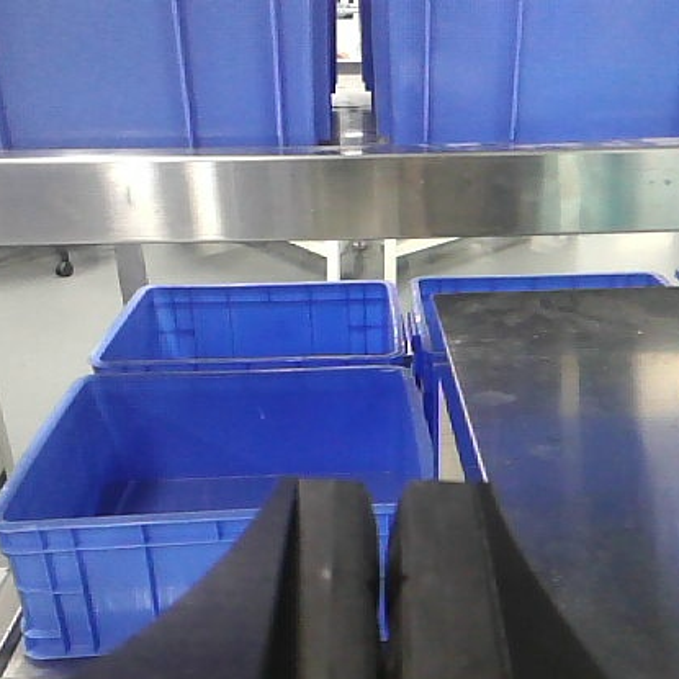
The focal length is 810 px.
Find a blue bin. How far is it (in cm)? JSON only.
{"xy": [134, 490], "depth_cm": 112.7}
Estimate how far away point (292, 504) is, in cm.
10.9
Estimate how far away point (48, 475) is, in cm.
90.2
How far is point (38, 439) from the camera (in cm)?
90.7
